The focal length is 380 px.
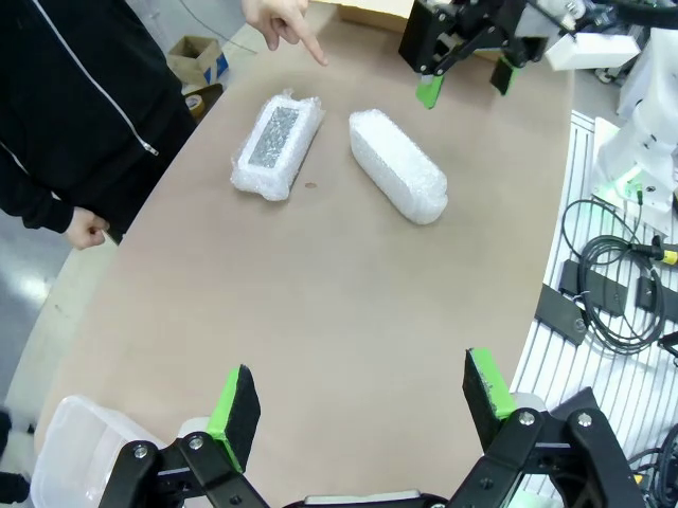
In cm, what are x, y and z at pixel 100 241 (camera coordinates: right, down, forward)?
(-48.2, -3.3, 67.4)

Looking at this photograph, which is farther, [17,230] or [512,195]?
[17,230]

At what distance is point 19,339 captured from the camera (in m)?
1.406

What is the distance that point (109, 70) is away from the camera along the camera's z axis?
49.1cm

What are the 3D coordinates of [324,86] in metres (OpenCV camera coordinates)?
(-0.022, -0.296, 0.615)

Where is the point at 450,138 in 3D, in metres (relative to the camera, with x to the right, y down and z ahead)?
(0.176, -0.187, 0.561)

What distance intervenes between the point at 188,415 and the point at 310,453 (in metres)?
0.166

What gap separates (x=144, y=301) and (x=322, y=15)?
65.1 centimetres

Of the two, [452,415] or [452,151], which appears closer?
[452,415]

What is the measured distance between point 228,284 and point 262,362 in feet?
0.381

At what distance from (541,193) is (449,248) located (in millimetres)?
181

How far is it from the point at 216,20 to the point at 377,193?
6.964ft

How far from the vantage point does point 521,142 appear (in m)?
0.552

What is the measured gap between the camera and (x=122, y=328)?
488mm

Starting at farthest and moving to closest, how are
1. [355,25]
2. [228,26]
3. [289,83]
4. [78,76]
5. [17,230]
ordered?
1. [228,26]
2. [17,230]
3. [355,25]
4. [289,83]
5. [78,76]

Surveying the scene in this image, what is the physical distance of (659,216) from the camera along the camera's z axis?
0.618 m

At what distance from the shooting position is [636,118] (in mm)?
538

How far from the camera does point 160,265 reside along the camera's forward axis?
1.703ft

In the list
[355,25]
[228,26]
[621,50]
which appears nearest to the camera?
[621,50]

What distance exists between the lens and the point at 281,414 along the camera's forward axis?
44.0 centimetres

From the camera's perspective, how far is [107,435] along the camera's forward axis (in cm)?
43.4

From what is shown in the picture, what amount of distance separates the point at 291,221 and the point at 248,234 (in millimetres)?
64

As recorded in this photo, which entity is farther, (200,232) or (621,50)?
(200,232)
